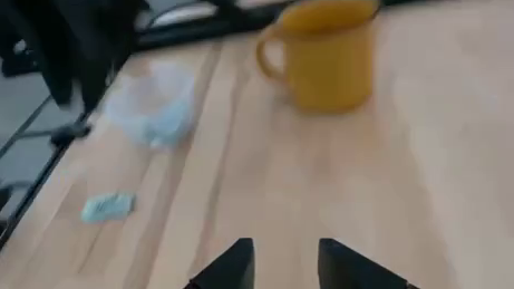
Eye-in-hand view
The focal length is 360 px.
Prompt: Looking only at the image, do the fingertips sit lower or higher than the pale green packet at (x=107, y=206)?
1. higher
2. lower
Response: 2.

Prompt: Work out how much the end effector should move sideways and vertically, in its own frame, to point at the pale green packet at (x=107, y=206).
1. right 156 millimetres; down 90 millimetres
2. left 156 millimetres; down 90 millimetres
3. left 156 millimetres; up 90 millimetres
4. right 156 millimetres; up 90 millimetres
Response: 2.

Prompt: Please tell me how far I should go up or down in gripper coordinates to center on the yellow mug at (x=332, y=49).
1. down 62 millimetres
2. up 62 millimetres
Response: 2.

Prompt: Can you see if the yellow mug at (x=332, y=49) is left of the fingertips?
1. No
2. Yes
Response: 1.

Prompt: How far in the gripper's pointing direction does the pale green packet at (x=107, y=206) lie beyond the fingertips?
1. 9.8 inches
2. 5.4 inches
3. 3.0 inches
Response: 1.

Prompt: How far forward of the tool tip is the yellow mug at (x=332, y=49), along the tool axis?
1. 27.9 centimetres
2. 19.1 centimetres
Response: 1.

